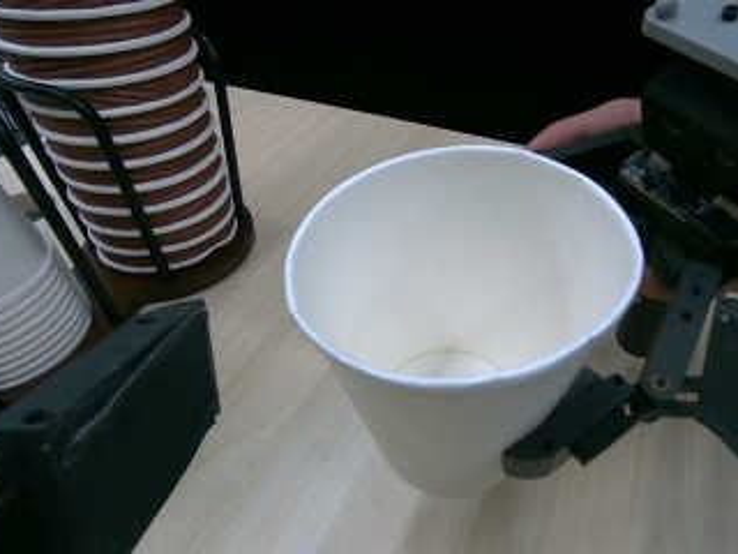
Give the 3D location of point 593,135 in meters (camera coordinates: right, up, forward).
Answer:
(0.093, 0.059, 0.199)

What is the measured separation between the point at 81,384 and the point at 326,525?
0.175 m

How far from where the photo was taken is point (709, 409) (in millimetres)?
76

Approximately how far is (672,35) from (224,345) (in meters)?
0.251

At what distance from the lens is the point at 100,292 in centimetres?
27.2

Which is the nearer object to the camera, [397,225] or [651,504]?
[397,225]

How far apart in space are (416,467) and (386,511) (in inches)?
3.44

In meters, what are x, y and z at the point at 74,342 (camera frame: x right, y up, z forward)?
(-0.151, -0.034, 0.274)

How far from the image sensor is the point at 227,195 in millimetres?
321

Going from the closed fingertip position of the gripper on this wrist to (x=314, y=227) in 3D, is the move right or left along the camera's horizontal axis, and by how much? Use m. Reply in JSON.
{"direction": "left", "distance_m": 0.033}

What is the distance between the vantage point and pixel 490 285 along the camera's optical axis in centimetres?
15.5

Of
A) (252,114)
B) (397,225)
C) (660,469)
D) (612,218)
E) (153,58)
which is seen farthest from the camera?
(252,114)

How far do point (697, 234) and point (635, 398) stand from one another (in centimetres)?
5.8

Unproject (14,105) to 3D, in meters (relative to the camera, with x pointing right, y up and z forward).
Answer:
(-0.176, 0.086, 0.268)

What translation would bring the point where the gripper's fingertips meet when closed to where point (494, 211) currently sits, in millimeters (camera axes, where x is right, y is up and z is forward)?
(15, 26, 29)

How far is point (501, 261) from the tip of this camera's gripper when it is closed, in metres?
0.044

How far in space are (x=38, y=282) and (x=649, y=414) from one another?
26.1 centimetres

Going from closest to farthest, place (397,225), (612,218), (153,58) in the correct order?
(612,218) → (397,225) → (153,58)

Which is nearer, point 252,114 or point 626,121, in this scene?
point 626,121

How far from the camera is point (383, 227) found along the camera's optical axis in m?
0.141

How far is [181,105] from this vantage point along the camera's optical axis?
10.47 inches

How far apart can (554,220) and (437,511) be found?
0.144m

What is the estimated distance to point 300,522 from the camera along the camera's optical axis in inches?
8.44

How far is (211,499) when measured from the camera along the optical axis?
224 mm

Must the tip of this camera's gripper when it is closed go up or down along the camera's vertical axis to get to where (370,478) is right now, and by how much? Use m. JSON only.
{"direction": "down", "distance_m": 0.084}

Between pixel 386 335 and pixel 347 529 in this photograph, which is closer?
pixel 386 335

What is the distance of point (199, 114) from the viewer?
0.915 ft
